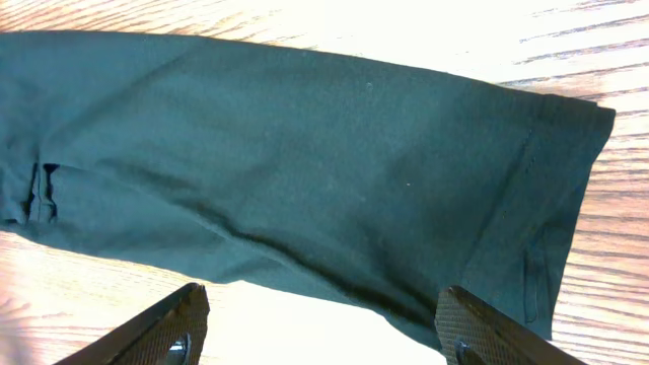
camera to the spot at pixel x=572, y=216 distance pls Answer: 16.3 cm
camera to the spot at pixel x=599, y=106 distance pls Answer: 14.5 cm
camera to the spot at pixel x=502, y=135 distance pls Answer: 16.4 cm
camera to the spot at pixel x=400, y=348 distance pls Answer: 22.8 cm
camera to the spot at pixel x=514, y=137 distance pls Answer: 16.2 cm
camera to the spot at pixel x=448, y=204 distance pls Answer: 18.4 cm
